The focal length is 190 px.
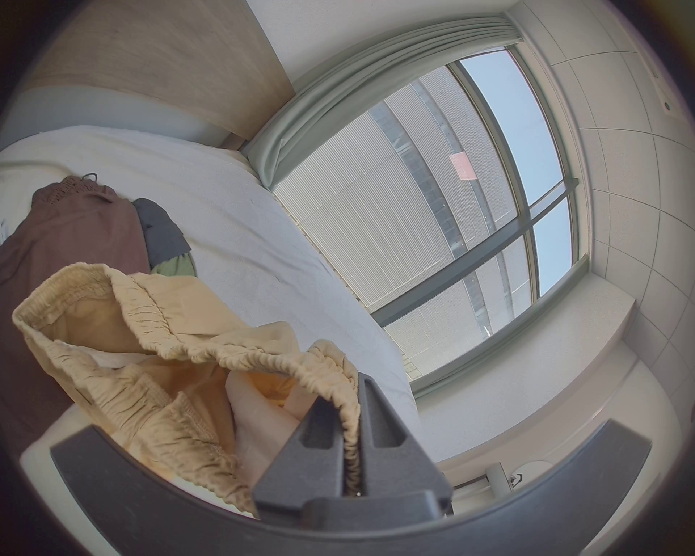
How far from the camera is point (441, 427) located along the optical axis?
1.397m

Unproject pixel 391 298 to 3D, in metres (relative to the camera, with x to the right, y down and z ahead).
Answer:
(0.381, 0.173, 1.571)

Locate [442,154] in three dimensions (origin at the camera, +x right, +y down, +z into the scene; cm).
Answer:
(66.5, -86.0, 106.8)

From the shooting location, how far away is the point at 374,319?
1444 millimetres

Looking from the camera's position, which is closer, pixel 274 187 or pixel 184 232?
pixel 184 232

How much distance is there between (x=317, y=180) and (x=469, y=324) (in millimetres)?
1834

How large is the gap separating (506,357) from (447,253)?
1.295 m

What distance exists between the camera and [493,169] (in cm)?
111.4

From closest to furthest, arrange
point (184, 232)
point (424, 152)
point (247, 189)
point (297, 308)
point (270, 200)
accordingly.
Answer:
point (184, 232), point (297, 308), point (247, 189), point (270, 200), point (424, 152)

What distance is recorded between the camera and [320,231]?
1273 millimetres

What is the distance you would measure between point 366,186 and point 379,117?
18.43 inches

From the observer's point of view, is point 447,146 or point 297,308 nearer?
point 297,308

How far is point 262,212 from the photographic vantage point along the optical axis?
30.60 inches

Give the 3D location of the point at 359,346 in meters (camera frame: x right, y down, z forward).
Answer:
(0.062, 0.337, 0.896)

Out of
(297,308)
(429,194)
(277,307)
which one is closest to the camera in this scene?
(277,307)

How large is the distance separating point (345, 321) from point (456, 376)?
154.8cm

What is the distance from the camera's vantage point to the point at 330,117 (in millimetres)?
826

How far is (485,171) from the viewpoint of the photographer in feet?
3.684

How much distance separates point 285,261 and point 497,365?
2.156 meters

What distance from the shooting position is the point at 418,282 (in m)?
1.521

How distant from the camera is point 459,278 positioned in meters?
1.355

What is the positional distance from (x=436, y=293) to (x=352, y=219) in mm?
862

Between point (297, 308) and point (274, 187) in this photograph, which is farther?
point (274, 187)
